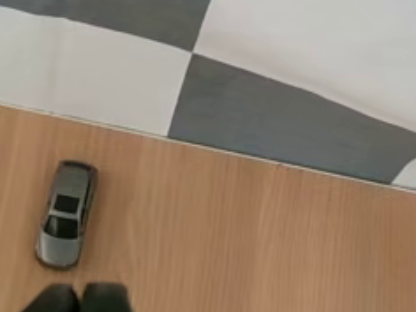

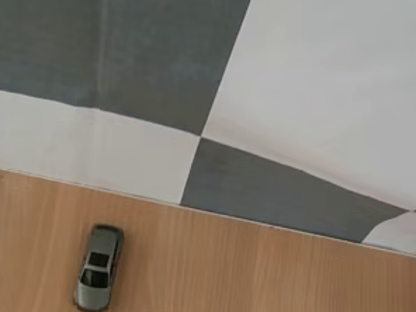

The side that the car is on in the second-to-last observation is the left.
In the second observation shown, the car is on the left.
